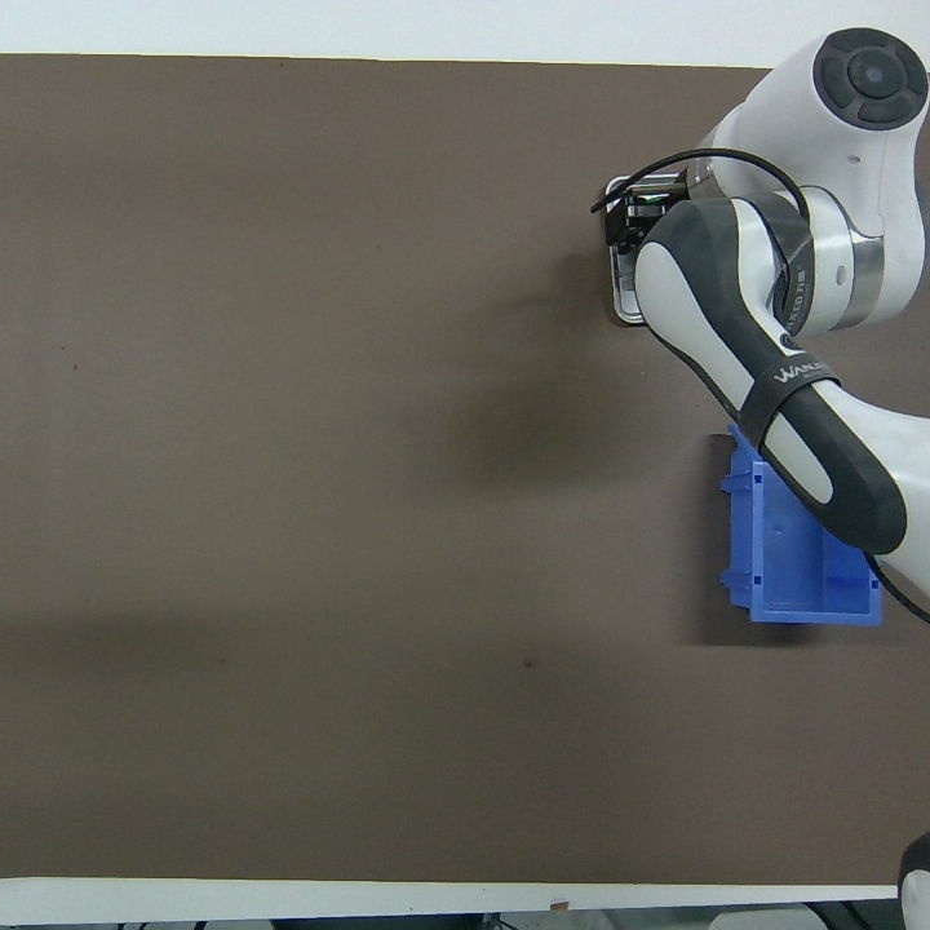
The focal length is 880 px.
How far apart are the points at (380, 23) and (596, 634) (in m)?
0.64
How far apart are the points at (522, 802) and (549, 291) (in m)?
0.49
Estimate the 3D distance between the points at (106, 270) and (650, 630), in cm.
63.4
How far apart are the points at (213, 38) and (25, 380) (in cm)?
39.0
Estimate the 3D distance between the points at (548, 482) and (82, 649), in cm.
47.2
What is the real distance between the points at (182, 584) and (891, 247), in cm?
63.2
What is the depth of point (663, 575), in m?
0.84
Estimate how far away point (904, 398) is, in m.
0.85
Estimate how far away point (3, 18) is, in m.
0.89
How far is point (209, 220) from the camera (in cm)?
87.6
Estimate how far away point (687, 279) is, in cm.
54.2
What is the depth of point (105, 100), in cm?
88.2
